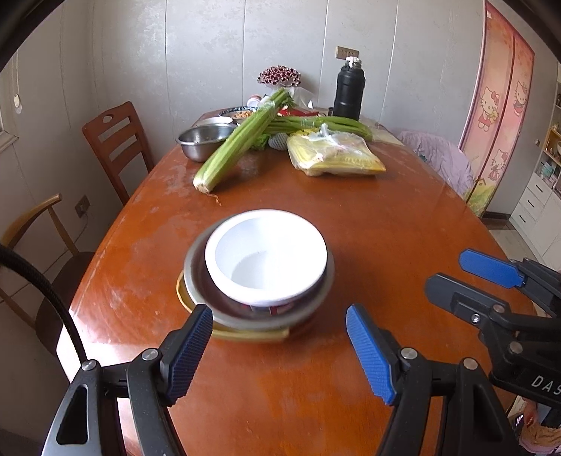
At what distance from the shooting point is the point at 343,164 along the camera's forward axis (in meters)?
0.469

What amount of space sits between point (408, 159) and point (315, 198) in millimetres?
465

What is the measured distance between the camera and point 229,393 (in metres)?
0.176

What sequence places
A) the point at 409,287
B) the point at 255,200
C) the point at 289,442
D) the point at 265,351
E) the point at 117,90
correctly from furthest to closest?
the point at 117,90, the point at 255,200, the point at 409,287, the point at 265,351, the point at 289,442

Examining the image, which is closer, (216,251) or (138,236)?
(216,251)

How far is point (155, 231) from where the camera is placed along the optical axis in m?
0.345

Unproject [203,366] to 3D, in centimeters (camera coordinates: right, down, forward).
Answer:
(-8.0, 14.0, 19.5)

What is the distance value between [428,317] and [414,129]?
4.578ft

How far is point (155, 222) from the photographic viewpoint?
362 mm

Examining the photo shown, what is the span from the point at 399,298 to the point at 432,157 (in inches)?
51.40

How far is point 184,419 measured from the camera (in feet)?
0.486

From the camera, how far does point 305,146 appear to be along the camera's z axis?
1.610 ft

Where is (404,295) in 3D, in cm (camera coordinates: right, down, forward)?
(16.8, 8.8, 27.1)

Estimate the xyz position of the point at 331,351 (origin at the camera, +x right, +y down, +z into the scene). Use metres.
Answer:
(0.054, 0.130, 0.215)

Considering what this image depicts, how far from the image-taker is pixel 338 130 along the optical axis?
61.1 centimetres

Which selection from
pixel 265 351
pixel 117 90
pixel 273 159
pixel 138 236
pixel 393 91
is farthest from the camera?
pixel 393 91

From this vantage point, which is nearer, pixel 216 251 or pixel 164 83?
pixel 216 251

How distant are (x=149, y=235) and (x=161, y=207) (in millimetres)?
80

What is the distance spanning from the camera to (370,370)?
75 millimetres

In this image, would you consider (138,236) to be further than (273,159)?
No

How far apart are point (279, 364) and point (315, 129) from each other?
556 millimetres

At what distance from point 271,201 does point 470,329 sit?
394 mm

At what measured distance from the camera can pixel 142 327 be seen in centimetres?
21.8
